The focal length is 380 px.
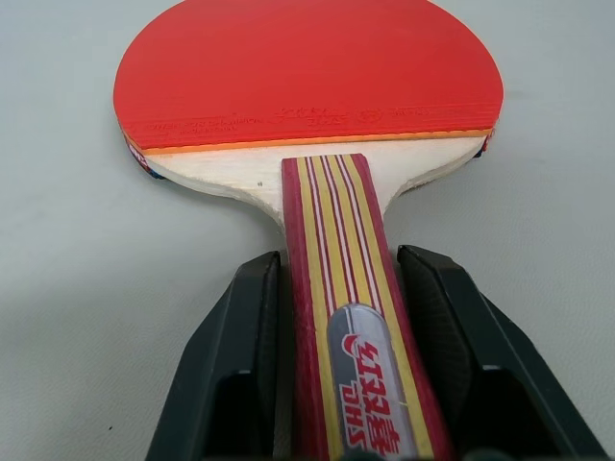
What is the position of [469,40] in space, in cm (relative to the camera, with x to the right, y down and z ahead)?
(5.9, -6.8, 13.2)

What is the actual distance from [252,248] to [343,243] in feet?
0.124

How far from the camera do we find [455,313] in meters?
0.065

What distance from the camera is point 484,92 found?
0.121 m

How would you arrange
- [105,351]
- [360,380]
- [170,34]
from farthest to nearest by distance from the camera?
[170,34] → [105,351] → [360,380]

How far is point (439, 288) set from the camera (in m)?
0.070

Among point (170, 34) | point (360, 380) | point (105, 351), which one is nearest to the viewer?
point (360, 380)

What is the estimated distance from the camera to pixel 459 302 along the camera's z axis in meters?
0.067

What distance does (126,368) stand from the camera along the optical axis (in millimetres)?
90

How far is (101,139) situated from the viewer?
13.0cm

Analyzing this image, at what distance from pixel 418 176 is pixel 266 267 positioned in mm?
54

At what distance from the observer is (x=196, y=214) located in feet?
0.388

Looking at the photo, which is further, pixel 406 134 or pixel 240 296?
pixel 406 134

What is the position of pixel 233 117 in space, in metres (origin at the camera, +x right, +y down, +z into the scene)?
(-0.020, -0.034, 0.111)

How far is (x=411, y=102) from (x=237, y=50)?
60mm

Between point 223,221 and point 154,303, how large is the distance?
1.26 inches

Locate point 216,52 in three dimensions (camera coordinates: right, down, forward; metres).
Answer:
(-0.029, -0.060, 0.126)

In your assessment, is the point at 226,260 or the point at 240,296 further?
the point at 226,260

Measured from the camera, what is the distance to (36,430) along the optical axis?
8.2 centimetres

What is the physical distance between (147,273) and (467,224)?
0.098m

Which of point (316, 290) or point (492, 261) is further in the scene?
point (492, 261)

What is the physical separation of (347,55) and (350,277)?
8.4 cm

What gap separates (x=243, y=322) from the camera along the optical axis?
64mm
